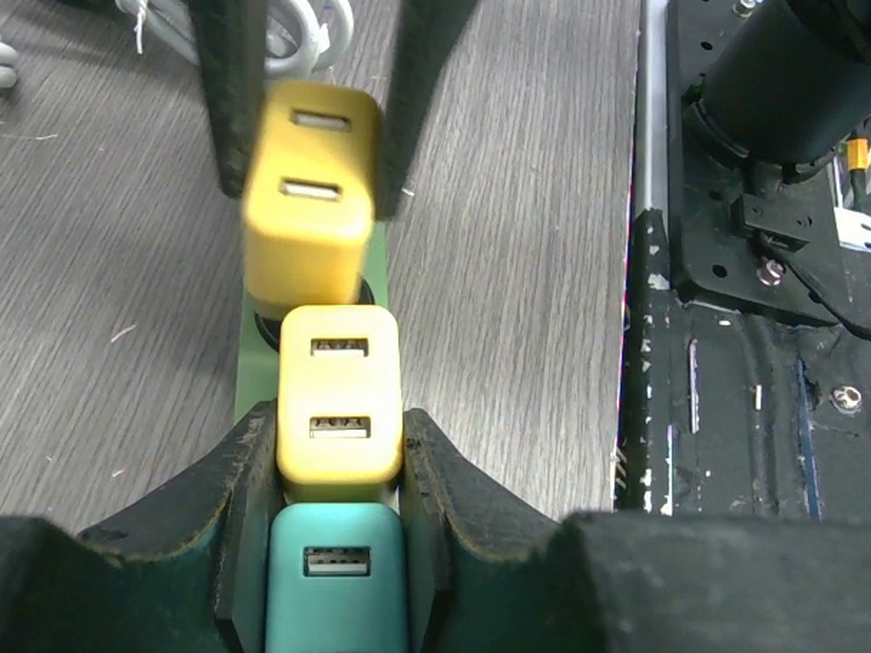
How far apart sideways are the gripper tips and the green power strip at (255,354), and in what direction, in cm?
Left 2.4 centimetres.
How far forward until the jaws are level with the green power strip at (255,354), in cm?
Roughly 3.3 centimetres.
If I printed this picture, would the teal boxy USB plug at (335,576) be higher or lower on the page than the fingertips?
Lower.
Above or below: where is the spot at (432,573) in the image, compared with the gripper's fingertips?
Below.
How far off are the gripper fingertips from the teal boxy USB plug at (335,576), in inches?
Roughly 1.7 inches.
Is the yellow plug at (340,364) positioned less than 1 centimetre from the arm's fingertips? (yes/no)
No.
